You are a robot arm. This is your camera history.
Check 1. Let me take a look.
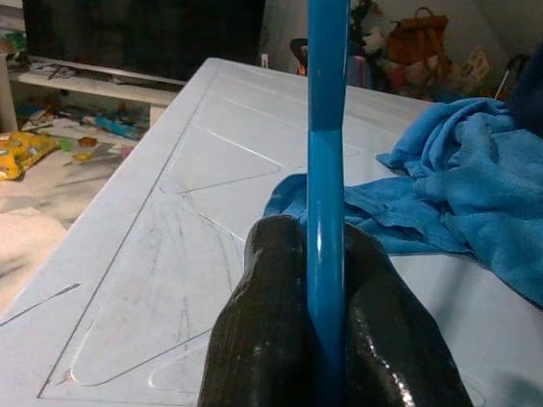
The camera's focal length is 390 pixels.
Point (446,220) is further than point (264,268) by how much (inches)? about 7.4 inches
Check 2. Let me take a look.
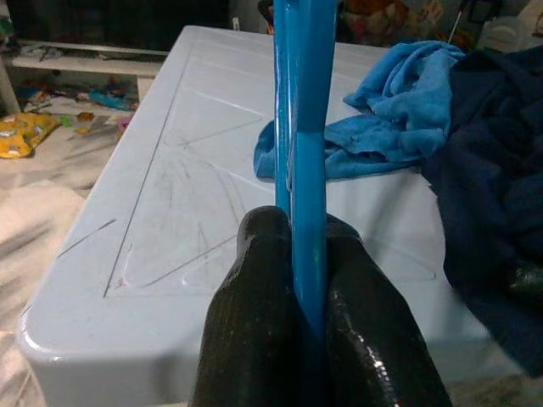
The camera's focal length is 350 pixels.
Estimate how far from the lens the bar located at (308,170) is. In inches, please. about 2.7 inches
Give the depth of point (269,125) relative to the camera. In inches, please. about 11.2 inches
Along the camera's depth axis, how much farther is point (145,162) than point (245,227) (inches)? about 6.6 inches
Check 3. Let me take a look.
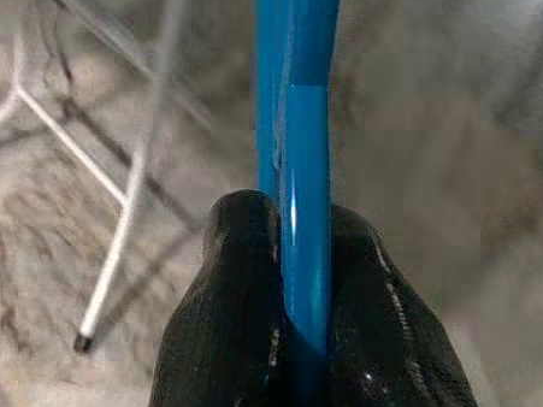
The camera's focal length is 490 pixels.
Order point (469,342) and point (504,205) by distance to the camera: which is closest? point (469,342)
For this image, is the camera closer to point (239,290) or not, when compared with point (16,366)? yes
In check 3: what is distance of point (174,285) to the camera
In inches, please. about 34.1 inches
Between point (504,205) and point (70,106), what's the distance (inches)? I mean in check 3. about 37.8 inches
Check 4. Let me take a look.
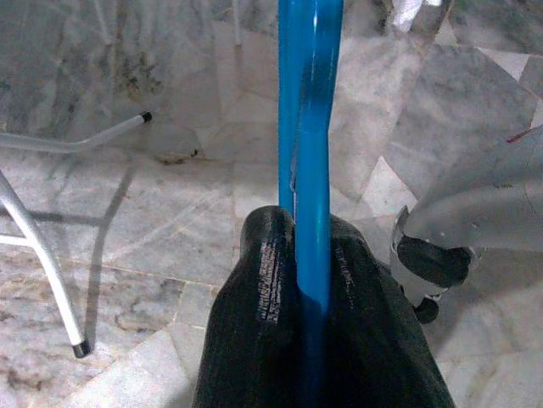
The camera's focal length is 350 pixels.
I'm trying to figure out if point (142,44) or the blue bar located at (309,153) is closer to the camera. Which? the blue bar located at (309,153)
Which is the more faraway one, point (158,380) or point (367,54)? point (367,54)
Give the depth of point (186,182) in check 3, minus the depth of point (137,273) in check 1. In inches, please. 31.3 inches
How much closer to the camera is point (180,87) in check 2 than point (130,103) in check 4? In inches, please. 22.2 inches
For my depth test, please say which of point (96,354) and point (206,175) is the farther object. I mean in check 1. point (206,175)
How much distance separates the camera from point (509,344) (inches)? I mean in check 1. about 7.3 inches
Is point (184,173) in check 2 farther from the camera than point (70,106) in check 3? no
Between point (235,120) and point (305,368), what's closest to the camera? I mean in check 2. point (305,368)
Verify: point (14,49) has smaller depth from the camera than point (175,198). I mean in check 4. no
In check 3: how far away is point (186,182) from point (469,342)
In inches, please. about 23.6 inches
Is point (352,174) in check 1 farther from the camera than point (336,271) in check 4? yes
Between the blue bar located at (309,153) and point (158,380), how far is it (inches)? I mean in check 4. about 30.5 inches
